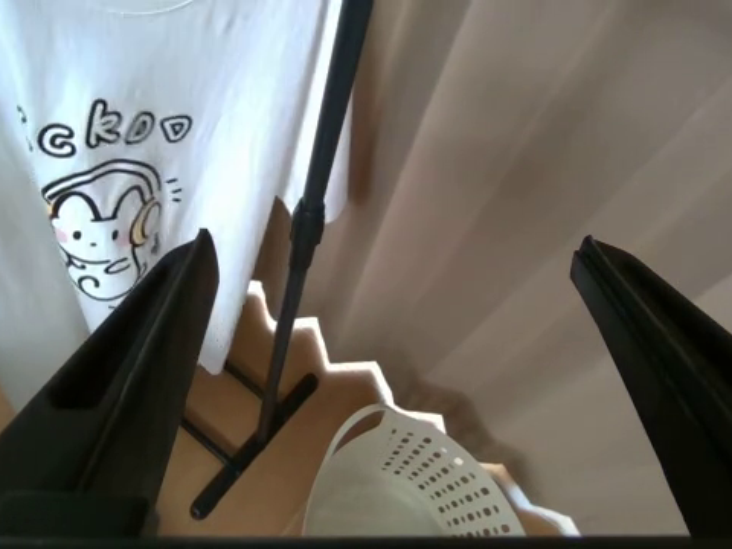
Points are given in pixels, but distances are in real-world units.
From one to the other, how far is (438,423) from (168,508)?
1.957ft

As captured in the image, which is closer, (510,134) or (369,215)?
(510,134)

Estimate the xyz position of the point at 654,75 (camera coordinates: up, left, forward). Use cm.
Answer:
(19.8, -28.7, 49.1)

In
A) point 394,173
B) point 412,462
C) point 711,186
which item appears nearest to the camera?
point 711,186

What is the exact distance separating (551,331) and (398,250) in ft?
0.948

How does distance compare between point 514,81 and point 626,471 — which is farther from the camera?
point 626,471

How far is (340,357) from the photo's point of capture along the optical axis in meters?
1.209

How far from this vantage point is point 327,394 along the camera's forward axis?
1190mm

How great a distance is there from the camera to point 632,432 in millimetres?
800

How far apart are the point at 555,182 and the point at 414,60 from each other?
23.4 centimetres

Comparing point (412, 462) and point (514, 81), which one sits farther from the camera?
point (412, 462)

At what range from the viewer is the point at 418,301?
0.936m

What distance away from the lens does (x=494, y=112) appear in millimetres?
617

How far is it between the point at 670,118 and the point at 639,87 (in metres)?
0.044

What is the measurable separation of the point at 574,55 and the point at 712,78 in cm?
13.2

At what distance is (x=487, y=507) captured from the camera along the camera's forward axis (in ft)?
3.038

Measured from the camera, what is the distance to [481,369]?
939mm

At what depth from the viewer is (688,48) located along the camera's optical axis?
1.507 feet

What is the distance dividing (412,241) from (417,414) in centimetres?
49.9

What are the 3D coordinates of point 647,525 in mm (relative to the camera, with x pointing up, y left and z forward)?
(-466, -523, 914)

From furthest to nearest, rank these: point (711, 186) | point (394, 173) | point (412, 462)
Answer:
1. point (412, 462)
2. point (394, 173)
3. point (711, 186)

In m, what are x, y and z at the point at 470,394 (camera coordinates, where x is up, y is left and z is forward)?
(-0.243, -0.211, 1.005)

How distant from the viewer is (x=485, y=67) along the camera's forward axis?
0.571m
